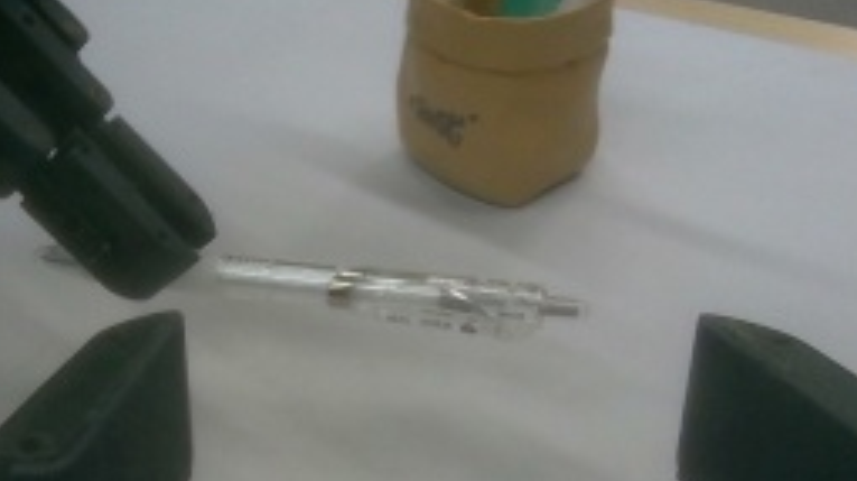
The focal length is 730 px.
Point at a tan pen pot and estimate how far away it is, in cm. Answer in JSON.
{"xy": [502, 75], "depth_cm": 25.8}
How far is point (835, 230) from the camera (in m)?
0.27
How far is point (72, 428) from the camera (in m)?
0.07
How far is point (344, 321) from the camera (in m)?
0.25
